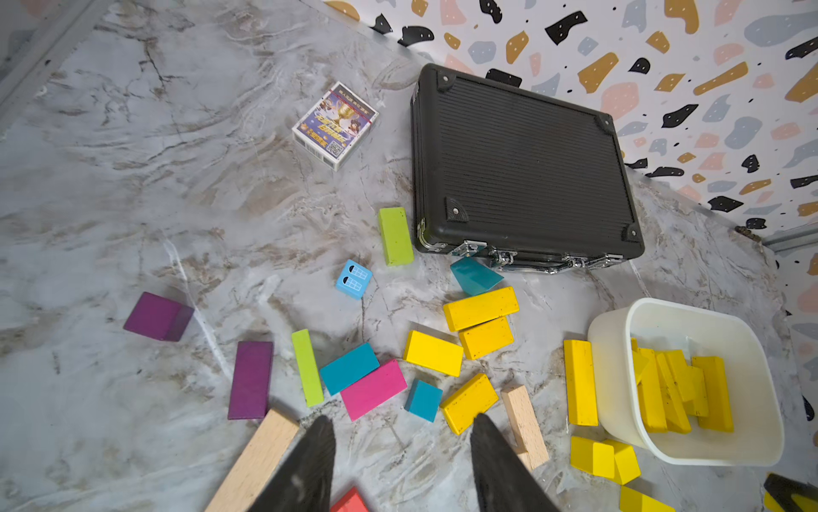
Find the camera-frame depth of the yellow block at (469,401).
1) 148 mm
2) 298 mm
2
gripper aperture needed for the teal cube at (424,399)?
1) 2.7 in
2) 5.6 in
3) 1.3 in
3
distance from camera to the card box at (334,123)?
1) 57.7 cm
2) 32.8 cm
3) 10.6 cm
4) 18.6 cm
2
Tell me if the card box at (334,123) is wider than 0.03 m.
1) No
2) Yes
2
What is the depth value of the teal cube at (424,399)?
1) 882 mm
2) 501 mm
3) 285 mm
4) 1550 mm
3
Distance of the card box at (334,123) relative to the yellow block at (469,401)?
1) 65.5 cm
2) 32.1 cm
2
